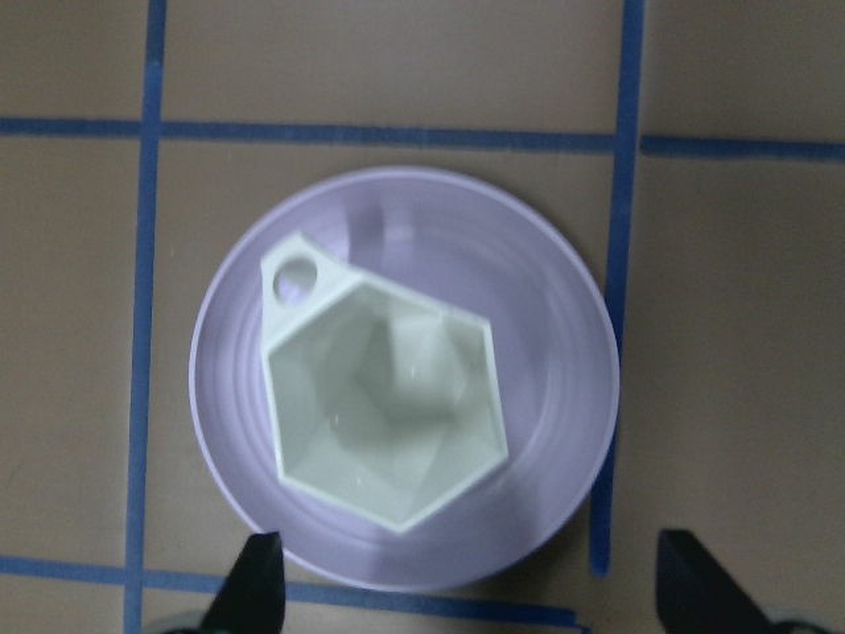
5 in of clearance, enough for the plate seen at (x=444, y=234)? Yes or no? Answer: No.
